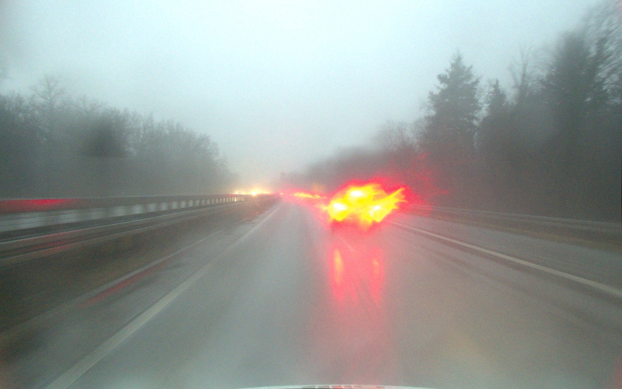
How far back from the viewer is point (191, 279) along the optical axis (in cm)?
925

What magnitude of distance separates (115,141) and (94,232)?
2.26 m

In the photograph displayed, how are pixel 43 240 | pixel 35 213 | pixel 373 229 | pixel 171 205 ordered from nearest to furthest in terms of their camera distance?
pixel 35 213 < pixel 43 240 < pixel 171 205 < pixel 373 229

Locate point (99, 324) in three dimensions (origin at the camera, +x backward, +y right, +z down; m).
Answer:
(-6.20, -2.57, 1.50)

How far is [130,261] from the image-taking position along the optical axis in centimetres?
1032

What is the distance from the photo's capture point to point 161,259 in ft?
37.4

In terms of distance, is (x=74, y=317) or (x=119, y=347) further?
(x=74, y=317)

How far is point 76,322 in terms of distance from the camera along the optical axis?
21.1 ft

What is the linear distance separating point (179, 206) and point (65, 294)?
11.5 m

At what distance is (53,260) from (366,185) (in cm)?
1123

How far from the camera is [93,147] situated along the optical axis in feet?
35.7

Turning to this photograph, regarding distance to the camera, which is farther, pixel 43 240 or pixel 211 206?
pixel 211 206

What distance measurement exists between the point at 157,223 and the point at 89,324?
6.61 meters

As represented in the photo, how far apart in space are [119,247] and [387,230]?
881 cm

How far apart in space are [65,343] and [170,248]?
694cm

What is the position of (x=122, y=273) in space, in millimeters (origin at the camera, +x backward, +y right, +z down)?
(-9030, -3336, 1356)

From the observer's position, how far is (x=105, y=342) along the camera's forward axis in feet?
18.1

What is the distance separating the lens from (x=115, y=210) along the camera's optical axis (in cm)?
1131

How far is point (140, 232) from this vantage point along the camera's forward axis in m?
12.2

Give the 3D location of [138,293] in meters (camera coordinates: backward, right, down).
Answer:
(-8.68, -2.95, 1.61)

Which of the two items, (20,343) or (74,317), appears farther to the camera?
(74,317)

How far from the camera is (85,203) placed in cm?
937

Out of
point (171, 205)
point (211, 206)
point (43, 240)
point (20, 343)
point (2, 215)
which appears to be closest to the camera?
point (20, 343)
